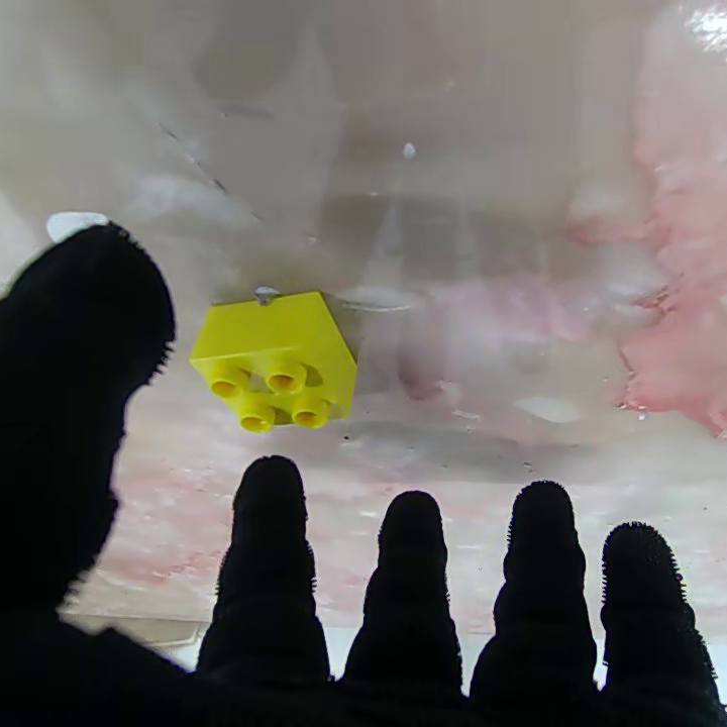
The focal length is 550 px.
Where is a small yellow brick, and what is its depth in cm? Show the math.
Position in the image: (276, 358)
Edges: (190, 356), (356, 364)
Apparent size = sqrt((356 - 190)^2 + (364 - 356)^2) = 166 px
Physical size: about 4.6 cm
Distance from the camera = focal length * physical size / apparent size = 550 * 4.6 / 166 = 15.2 cm
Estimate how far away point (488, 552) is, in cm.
28.6
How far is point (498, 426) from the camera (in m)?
0.19
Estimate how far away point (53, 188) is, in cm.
12.8
